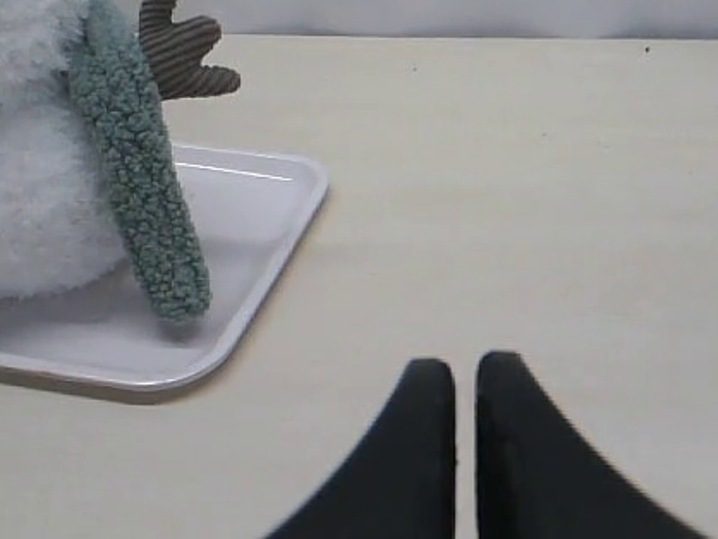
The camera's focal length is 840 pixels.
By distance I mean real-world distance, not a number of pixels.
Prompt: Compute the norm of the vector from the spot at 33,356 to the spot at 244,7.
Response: 0.394 meters

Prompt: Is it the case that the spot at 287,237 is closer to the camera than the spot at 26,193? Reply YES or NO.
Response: NO

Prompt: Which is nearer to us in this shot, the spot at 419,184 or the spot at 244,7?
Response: The spot at 419,184

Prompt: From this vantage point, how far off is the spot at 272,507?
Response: 0.329 meters

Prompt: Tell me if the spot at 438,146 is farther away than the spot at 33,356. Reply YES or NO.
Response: YES

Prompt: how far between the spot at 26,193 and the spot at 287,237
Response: 0.134 meters

